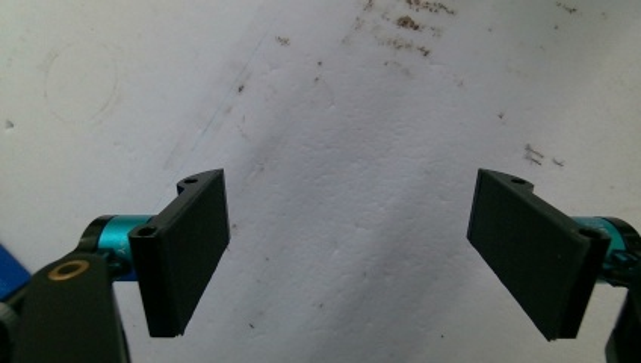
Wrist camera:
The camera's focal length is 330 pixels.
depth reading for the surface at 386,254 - 5.7 inches
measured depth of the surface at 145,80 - 7.0 inches
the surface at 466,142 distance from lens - 5.6 inches
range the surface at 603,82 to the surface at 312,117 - 4.9 inches
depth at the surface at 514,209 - 3.2 inches
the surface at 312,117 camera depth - 6.2 inches
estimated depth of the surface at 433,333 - 5.4 inches
